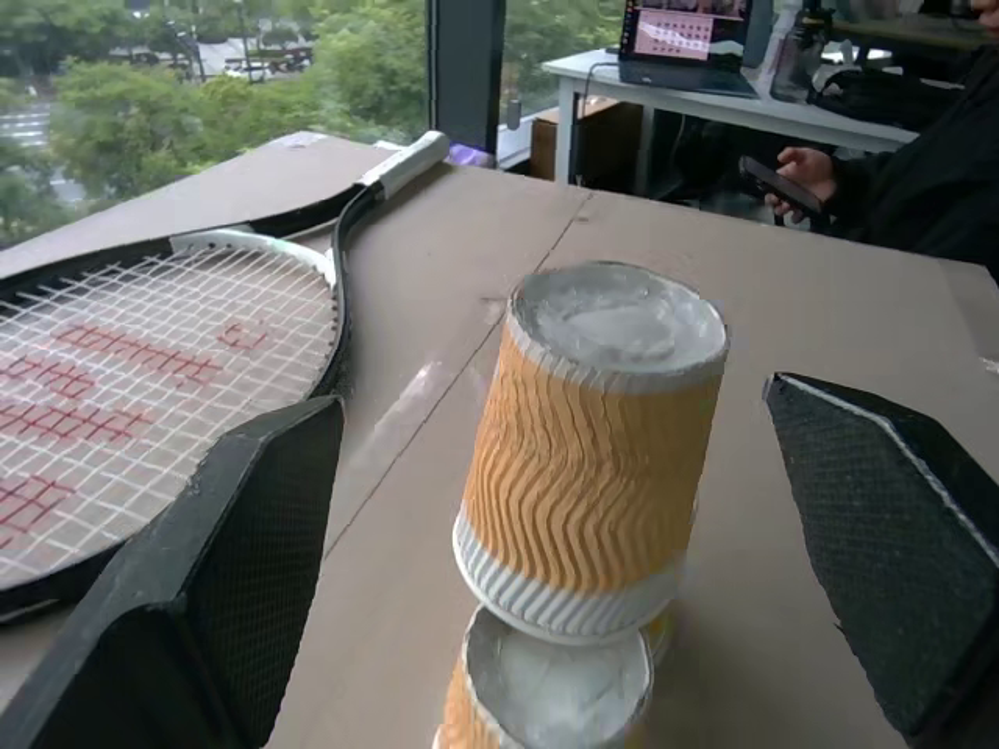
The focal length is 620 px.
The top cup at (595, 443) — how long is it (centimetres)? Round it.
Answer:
approximately 10 cm
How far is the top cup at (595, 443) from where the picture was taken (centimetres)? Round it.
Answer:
approximately 14 cm
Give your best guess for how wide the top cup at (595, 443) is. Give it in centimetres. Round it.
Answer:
approximately 6 cm
